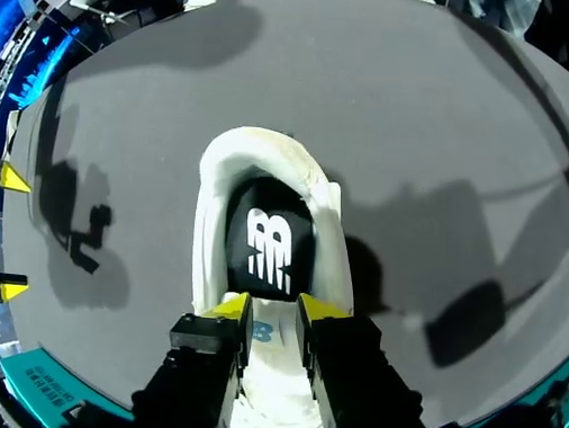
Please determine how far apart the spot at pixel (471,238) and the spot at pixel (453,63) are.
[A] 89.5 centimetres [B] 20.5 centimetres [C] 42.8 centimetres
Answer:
B
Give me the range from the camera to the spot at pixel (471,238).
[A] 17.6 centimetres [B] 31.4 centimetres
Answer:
A
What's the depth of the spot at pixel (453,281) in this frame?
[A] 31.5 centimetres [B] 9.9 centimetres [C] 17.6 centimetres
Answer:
C
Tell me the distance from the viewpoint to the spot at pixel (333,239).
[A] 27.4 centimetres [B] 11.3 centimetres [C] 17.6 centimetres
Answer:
B
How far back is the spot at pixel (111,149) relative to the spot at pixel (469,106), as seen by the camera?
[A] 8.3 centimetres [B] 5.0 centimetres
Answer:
B
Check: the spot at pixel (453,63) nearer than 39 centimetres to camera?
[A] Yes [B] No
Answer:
A
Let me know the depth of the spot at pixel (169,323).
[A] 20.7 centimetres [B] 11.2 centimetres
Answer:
A
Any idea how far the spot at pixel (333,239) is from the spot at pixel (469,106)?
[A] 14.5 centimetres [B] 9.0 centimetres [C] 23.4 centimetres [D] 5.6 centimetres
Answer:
C
